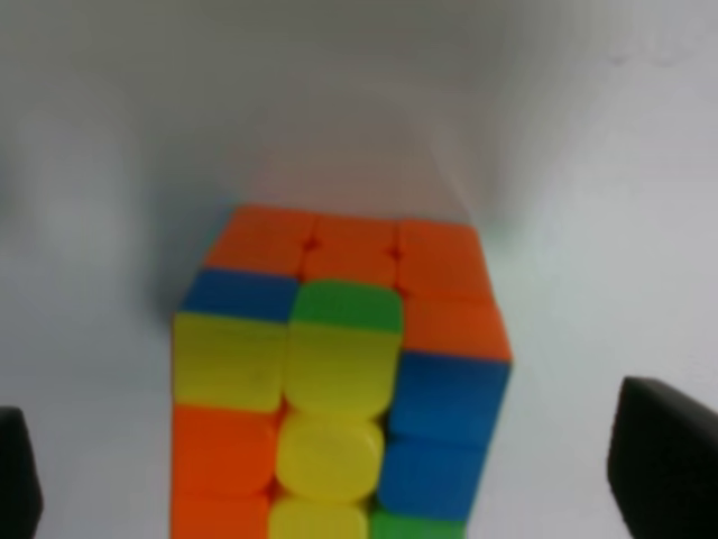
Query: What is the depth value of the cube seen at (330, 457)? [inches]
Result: ~5.3in
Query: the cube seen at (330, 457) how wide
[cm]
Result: ~2.0cm
